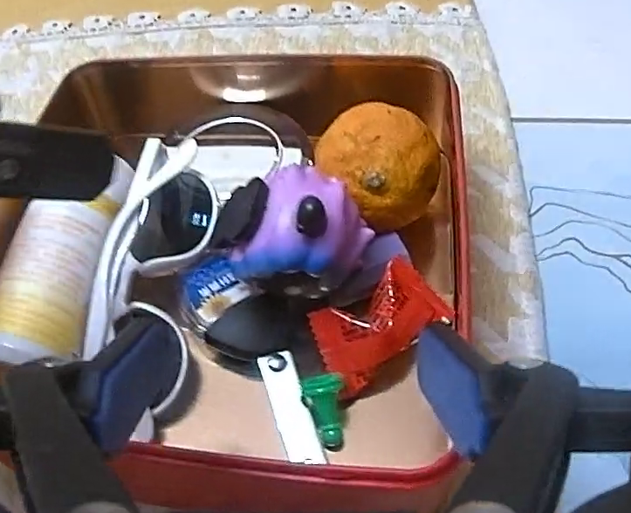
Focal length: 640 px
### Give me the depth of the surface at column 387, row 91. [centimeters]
Roughly 28.7 cm from the viewpoint.

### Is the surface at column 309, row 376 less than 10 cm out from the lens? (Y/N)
N

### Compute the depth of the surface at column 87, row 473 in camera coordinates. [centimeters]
The camera is 6.6 cm from the surface at column 87, row 473.

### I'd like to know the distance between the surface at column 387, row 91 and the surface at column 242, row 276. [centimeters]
The distance is about 11.3 cm.

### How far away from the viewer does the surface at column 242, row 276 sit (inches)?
Roughly 9.3 in from the viewpoint.

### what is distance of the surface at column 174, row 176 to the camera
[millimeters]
Roughly 257 mm.

